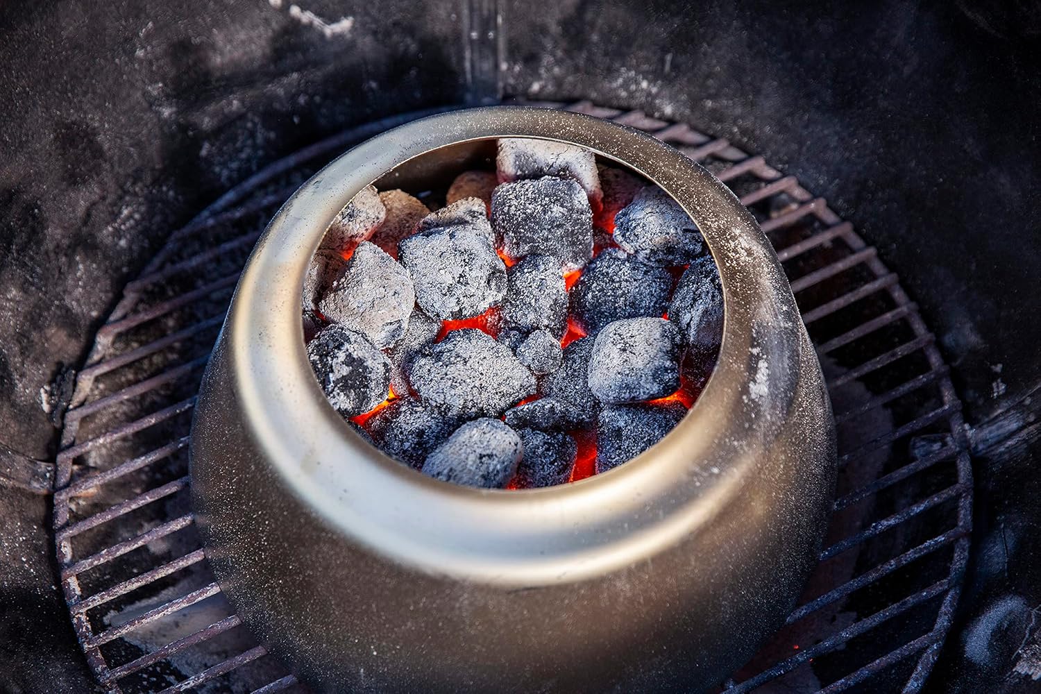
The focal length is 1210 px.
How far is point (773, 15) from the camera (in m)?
0.632
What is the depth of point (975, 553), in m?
0.550
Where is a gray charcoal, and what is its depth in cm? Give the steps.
Position in the image: (470, 375)
Endpoints: (410, 368), (534, 383)
Size in pixels = sqrt((534 - 410)**2 + (383 - 368)**2) = 125 px
Physical size ~ 5.2 cm
Distance from the camera = focal length * physical size / size in pixels = 1210 * 5.2 / 125 = 50.3 cm
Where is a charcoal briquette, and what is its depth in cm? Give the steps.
Position in the image: (372, 297)
Endpoints: (355, 250), (391, 345)
Size in pixels = sqrt((391 - 355)**2 + (345 - 250)**2) = 102 px
Physical size ~ 4.3 cm
Distance from the camera = focal length * physical size / size in pixels = 1210 * 4.3 / 102 = 51.0 cm
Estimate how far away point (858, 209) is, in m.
0.648
